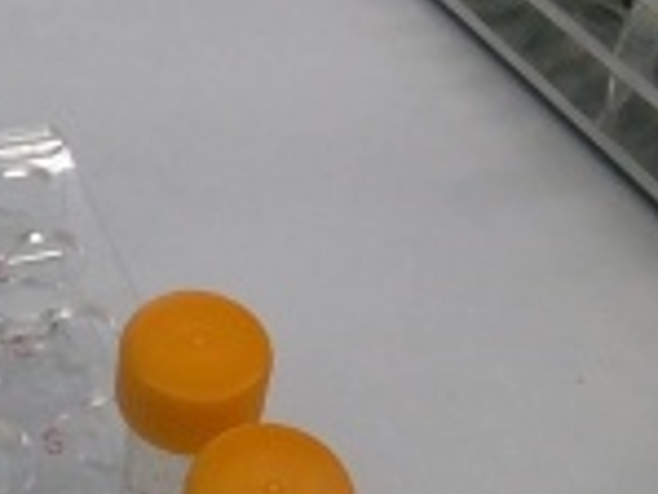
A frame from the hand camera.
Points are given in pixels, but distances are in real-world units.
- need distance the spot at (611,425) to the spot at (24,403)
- about 0.185 m
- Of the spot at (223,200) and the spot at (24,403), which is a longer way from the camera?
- the spot at (223,200)
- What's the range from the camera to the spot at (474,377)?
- about 0.300 m
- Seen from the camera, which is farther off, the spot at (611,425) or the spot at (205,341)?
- the spot at (611,425)
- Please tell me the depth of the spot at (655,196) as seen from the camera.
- about 0.372 m
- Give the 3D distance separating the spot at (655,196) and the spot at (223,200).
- about 0.163 m
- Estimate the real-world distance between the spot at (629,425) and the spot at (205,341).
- about 0.202 m
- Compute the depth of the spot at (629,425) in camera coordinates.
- about 0.297 m
